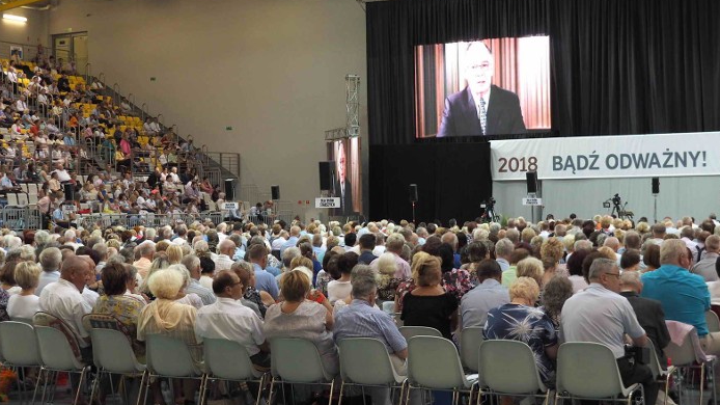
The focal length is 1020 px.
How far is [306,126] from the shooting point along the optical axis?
30.5m

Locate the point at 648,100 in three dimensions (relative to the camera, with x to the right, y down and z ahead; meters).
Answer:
(7.31, -2.59, 25.73)

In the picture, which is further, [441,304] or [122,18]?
[122,18]

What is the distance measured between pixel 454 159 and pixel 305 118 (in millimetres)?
5845

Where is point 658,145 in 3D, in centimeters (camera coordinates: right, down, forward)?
(682, -129, 2323)

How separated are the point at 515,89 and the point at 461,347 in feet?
65.5

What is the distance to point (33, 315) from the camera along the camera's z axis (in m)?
8.28

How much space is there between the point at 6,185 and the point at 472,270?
56.4 feet

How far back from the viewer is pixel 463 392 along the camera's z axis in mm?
6858

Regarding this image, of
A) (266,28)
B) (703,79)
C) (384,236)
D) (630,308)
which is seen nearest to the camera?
(630,308)

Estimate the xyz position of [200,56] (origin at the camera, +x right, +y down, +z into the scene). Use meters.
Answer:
(-5.03, -4.61, 32.06)

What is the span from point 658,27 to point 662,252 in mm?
19013

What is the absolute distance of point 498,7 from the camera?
26846mm

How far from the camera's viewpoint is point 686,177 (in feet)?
75.3

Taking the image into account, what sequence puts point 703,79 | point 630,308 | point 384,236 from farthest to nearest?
point 703,79 > point 384,236 > point 630,308

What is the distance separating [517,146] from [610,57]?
3.58 meters

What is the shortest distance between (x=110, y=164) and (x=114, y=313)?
2209 cm

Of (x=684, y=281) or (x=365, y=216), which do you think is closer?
(x=684, y=281)

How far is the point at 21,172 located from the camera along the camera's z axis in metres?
24.3

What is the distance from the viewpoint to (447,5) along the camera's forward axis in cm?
2750

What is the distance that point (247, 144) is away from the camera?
31.3 m

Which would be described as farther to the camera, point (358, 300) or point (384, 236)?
point (384, 236)

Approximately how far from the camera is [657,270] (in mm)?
7741
